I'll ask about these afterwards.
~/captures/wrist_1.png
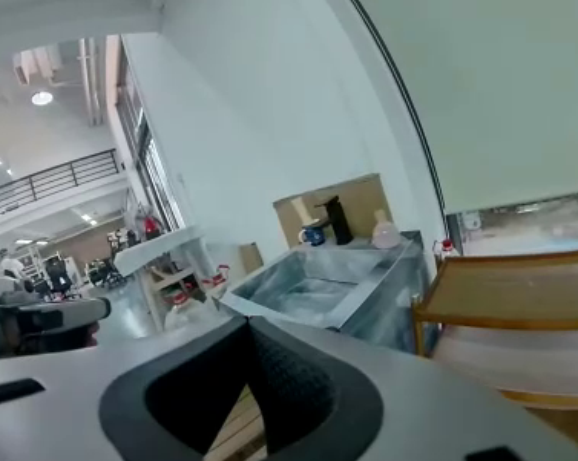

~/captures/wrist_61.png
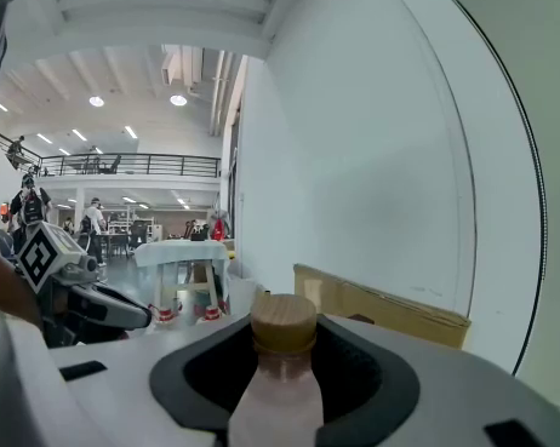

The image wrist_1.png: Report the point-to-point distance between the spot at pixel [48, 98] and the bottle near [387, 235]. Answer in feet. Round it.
25 feet

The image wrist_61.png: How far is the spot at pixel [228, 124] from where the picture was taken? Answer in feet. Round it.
19 feet

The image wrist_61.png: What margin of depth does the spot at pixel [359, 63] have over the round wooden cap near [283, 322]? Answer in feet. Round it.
1 foot

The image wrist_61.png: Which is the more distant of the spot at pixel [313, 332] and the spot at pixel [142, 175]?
The spot at pixel [142, 175]

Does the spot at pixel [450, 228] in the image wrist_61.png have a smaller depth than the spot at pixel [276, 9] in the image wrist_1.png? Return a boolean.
True

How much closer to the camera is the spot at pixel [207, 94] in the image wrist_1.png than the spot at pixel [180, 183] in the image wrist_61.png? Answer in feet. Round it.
16 feet

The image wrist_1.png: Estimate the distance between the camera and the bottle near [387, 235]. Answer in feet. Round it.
2 feet

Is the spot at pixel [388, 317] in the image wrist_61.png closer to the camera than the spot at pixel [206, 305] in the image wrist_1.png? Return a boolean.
True

